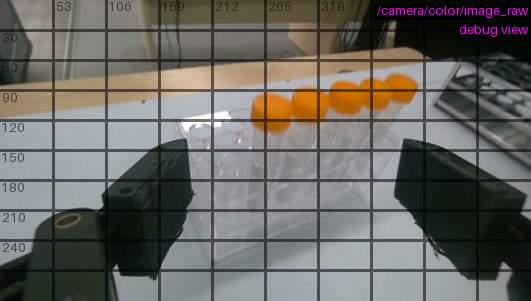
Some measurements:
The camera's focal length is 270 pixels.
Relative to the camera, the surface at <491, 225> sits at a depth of 6.7 cm.
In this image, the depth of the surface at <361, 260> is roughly 21.3 cm.
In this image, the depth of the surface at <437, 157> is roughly 8.3 cm.
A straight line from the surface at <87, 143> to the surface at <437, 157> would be 28.9 cm long.
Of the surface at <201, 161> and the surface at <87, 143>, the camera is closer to the surface at <201, 161>.
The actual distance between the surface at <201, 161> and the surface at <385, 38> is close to 160.6 cm.
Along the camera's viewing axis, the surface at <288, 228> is 22.5 cm out.
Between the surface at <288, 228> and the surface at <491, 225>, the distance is 16.8 cm.
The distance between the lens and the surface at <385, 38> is 147.8 cm.
